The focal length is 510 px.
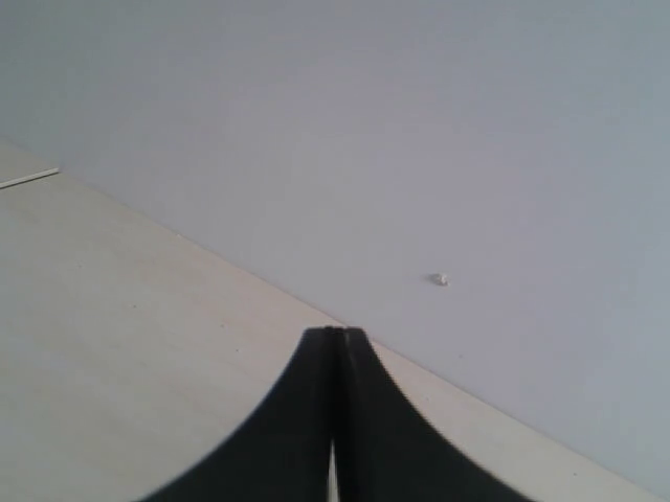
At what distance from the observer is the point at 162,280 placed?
0.582 meters

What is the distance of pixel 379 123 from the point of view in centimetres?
59.1

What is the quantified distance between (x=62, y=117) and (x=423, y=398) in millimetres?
576

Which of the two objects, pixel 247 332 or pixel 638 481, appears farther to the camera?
pixel 638 481

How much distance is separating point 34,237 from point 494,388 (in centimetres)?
58.3

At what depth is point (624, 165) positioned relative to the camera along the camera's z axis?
1.842 ft

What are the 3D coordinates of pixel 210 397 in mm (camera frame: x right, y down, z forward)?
(-107, 149, 454)

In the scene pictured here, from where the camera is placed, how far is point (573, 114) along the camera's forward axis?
0.552 metres

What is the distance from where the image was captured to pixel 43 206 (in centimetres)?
59.7

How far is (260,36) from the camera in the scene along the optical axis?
0.580 meters

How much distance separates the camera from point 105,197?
0.695 meters

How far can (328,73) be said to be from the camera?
1.908ft

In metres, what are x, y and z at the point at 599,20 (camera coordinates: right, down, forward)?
(0.264, -0.206, 0.516)

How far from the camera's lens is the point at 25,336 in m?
0.413

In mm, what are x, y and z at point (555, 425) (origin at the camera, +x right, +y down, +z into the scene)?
(297, 264, 695)

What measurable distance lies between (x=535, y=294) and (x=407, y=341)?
0.173 meters

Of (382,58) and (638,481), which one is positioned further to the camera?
(638,481)

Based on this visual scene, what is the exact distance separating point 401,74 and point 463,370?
39.3 centimetres

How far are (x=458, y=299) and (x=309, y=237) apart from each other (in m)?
0.205

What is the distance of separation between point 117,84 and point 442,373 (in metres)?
0.557
